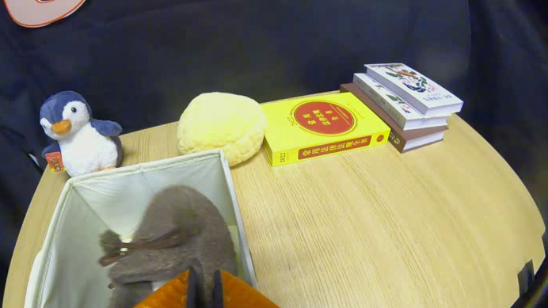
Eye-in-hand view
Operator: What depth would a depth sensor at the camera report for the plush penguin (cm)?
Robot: Measured from the camera, the plush penguin is 36.8 centimetres away.
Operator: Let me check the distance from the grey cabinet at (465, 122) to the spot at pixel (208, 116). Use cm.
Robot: I can't spot any grey cabinet.
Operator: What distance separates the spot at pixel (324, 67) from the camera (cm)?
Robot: The range from the camera to the spot at pixel (324, 67) is 71.5 centimetres.
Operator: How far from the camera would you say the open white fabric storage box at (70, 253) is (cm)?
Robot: The range from the camera to the open white fabric storage box at (70, 253) is 18.3 centimetres.
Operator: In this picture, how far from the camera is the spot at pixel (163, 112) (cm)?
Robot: The estimated depth of the spot at pixel (163, 112) from the camera is 67.1 centimetres.
